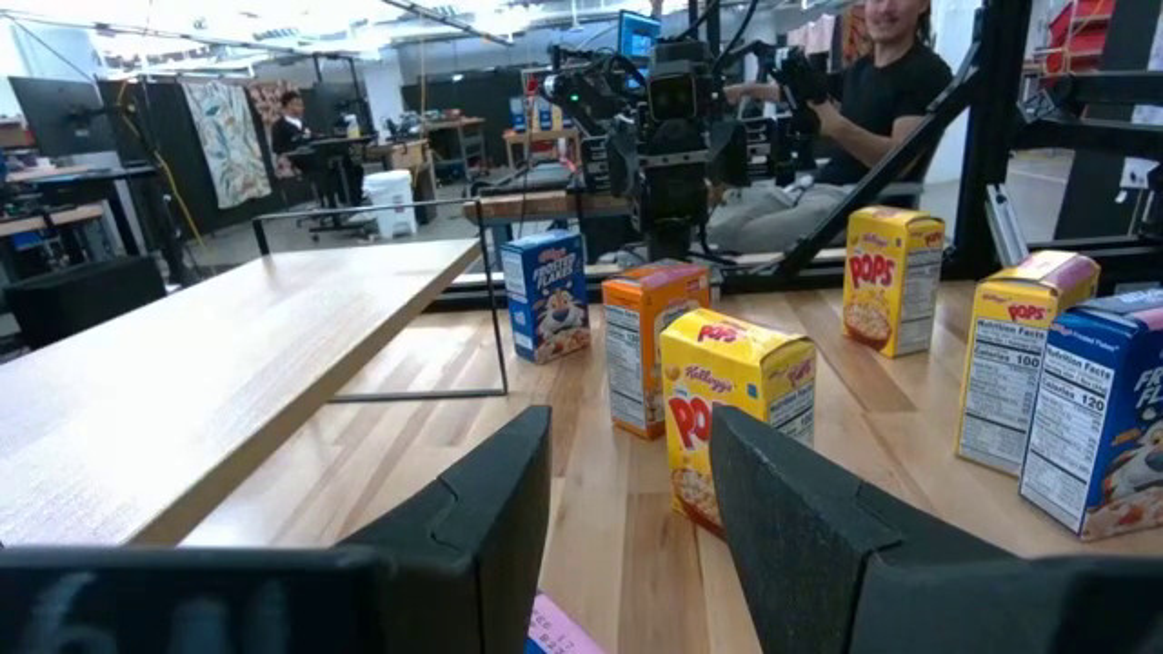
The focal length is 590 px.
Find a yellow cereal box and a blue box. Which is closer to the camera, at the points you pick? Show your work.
Yellow cereal box: at (894, 235), depth ≈ 50.5 cm
Blue box: at (542, 260), depth ≈ 57.5 cm
Compare the depths: 50.5 < 57.5
Closer: yellow cereal box
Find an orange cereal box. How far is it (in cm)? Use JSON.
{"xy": [656, 291], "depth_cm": 41.1}
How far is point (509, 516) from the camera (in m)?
0.071
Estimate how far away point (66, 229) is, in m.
3.232
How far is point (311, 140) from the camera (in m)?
4.403
